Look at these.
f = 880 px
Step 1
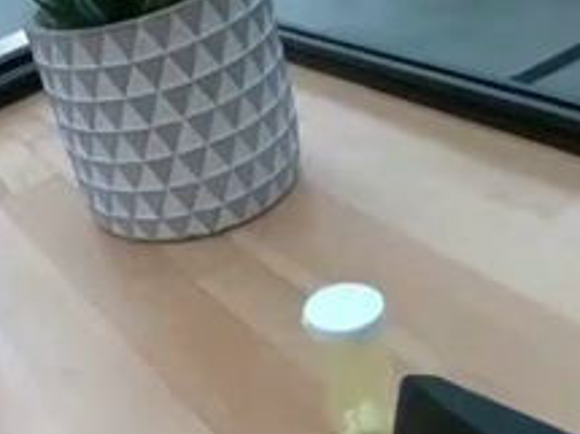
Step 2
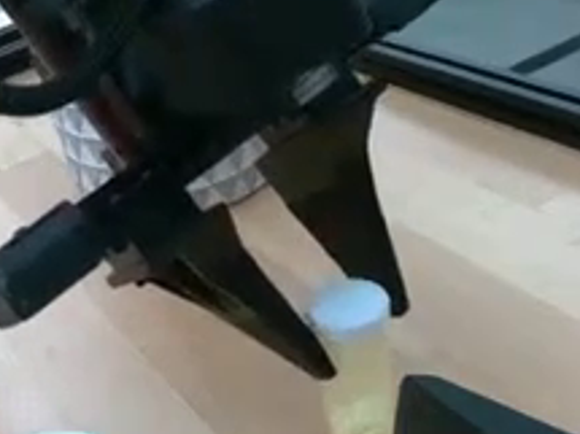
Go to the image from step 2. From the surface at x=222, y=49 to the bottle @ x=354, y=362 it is 4.7 inches.
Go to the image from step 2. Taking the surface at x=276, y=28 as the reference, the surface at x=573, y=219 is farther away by 7.6 inches.
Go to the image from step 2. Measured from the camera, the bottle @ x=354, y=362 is 11.9 inches away.
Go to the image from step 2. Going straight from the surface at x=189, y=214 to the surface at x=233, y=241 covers 0.7 inches.
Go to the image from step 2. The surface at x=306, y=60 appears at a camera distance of 9.7 inches.
